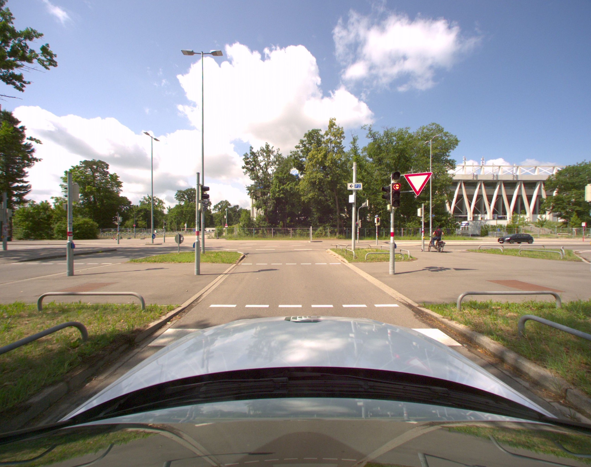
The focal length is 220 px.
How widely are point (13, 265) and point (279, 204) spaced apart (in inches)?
1508

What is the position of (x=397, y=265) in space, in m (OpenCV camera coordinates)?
(4.24, 1.40, 9.53)

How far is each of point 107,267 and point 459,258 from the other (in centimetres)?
1646

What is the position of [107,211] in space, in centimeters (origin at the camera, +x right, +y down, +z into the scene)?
(-5434, -567, 6240)

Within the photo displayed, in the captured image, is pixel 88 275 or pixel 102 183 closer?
pixel 88 275

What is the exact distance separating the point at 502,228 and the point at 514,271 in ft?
186

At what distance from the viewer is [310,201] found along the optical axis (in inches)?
1785

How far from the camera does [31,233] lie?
128 ft

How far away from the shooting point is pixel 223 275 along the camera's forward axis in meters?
7.70

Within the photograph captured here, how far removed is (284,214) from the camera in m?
45.4

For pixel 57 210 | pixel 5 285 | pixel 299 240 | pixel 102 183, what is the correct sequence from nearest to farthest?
pixel 5 285 < pixel 299 240 < pixel 57 210 < pixel 102 183

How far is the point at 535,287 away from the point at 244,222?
40.1 m

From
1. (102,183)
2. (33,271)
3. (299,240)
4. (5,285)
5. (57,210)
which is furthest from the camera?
(102,183)

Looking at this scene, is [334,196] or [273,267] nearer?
[273,267]

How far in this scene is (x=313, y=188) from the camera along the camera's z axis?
124ft

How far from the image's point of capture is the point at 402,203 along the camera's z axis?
4430 centimetres

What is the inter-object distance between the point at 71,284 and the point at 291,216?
133 ft

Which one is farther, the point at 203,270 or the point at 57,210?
the point at 57,210

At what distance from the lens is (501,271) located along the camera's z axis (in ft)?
26.1

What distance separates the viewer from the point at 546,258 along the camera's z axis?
38.6ft

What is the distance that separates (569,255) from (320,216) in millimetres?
33817

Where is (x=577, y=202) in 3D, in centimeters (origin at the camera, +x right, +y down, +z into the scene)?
(7287, -758, 5804)

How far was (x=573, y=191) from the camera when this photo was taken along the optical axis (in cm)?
5620
